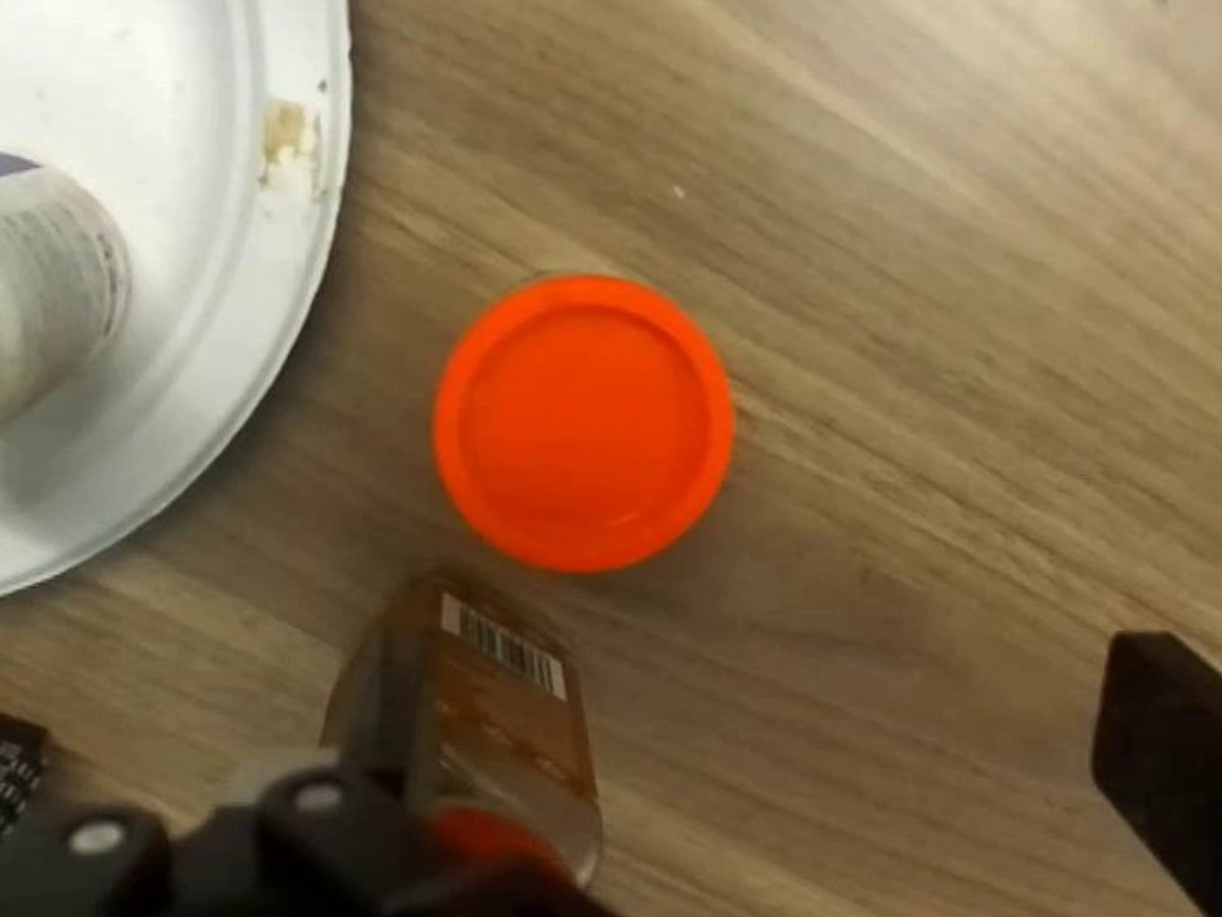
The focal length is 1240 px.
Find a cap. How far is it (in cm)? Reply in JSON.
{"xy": [580, 407], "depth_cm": 21.3}
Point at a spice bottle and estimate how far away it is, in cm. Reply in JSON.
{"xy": [490, 658], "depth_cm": 23.9}
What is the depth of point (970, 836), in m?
0.307
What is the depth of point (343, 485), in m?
0.270
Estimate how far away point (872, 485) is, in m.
0.276
